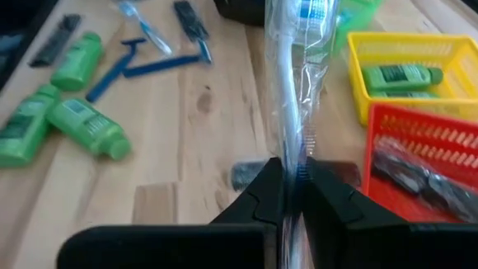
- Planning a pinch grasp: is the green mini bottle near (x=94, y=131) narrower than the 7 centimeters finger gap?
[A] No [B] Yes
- [B] Yes
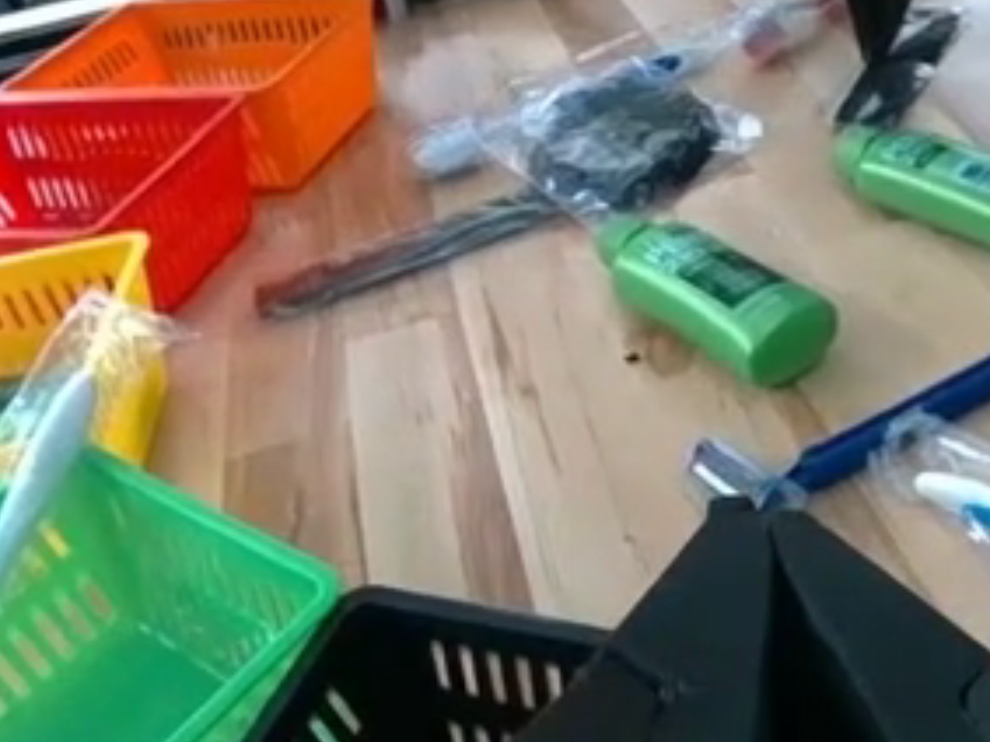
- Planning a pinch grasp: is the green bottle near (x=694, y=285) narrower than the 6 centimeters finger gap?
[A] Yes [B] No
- [A] Yes
